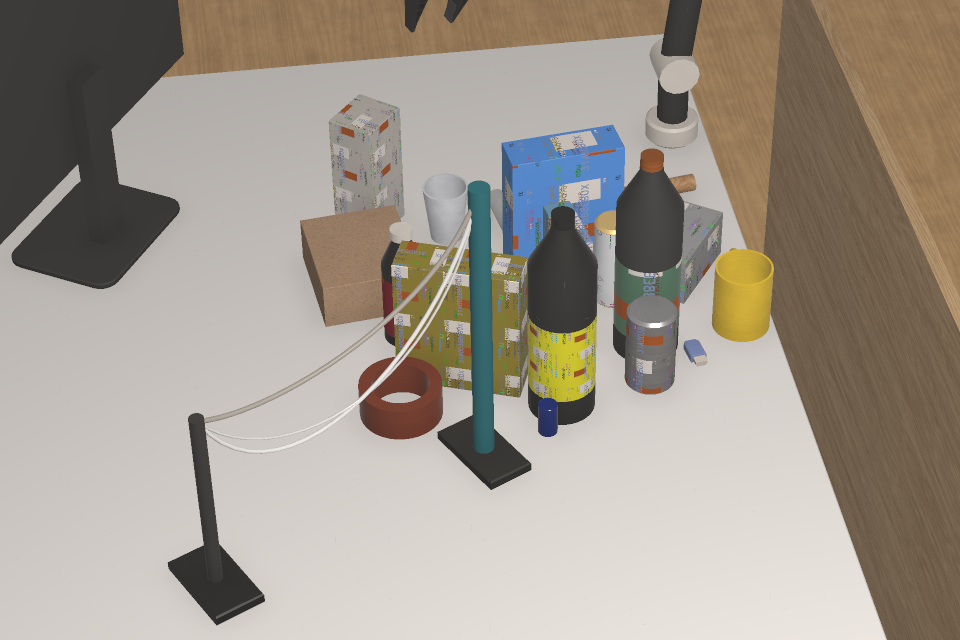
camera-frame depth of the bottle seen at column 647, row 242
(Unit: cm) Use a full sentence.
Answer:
The range from the camera to the bottle seen at column 647, row 242 is 308 cm.
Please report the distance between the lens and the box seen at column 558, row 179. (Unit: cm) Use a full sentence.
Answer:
The camera is separated from the box seen at column 558, row 179 by 324 cm.
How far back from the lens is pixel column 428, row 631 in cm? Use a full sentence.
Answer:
Along the camera's viewing axis, pixel column 428, row 631 is 284 cm out.
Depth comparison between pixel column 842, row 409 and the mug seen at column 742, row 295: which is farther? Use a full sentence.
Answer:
Looking at pixel column 842, row 409 and the mug seen at column 742, row 295, the one further back is pixel column 842, row 409.
